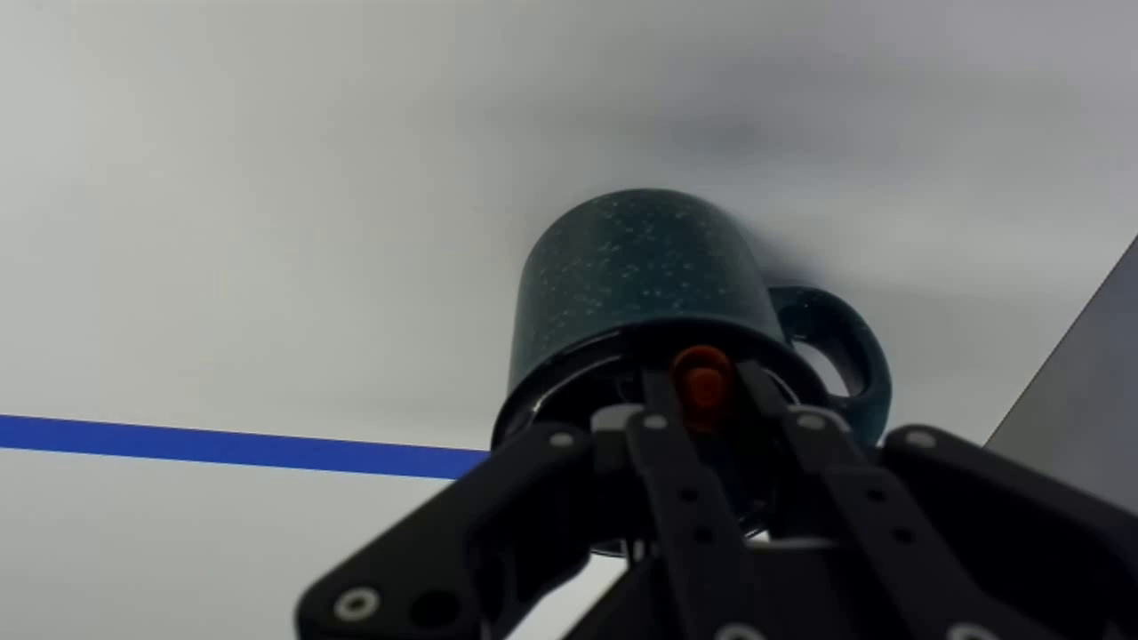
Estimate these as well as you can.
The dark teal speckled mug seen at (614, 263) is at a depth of 0.20 m.
